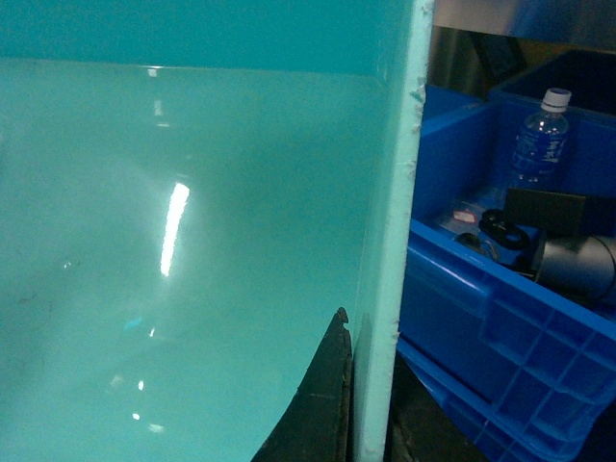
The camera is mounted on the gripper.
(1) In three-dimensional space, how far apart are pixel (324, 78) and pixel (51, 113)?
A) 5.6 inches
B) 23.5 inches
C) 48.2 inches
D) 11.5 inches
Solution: A)
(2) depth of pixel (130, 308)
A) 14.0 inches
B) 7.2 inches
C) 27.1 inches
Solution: B)
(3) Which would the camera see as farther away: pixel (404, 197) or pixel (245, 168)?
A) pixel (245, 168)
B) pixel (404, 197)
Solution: A)
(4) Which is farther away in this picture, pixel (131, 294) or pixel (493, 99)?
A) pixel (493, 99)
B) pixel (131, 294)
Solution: A)
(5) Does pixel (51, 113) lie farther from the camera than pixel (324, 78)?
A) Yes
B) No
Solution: A)
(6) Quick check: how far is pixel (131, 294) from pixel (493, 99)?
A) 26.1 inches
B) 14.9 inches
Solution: A)
